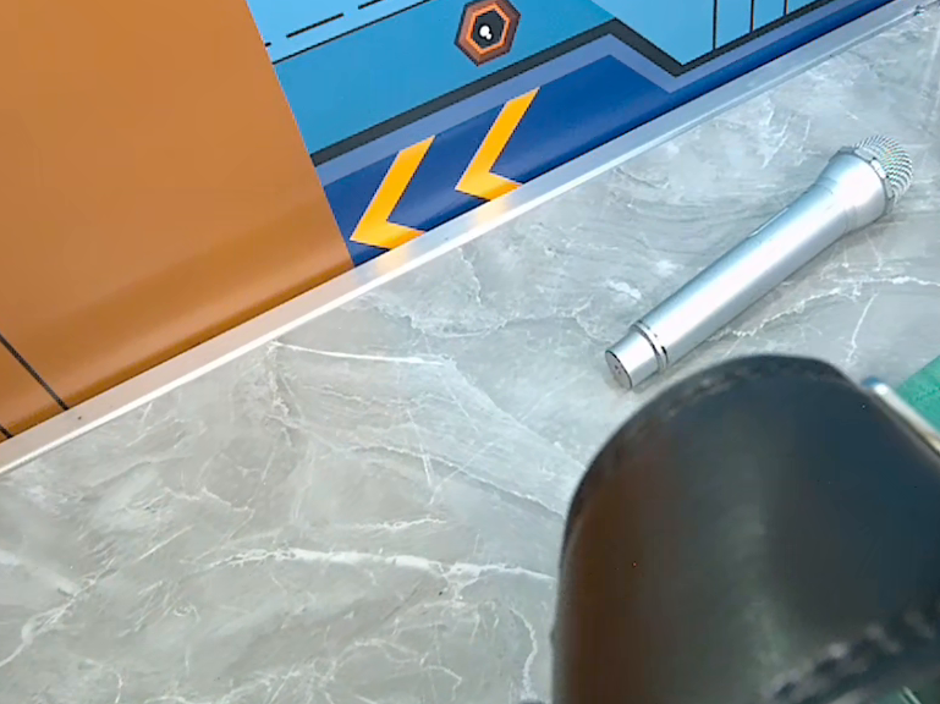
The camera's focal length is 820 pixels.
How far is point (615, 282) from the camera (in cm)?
53.5
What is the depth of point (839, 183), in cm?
51.7
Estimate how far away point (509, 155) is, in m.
0.611
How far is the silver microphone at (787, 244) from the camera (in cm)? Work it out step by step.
Actual size: about 22.9 cm
Opposite edges: (623, 383), (900, 149)
Size in the image = sqrt((900 - 623)^2 + (383 - 149)^2) = 363 px
Depth = focal length * actual size / size in the image = 820 * 22.9 / 363 = 51.7 cm
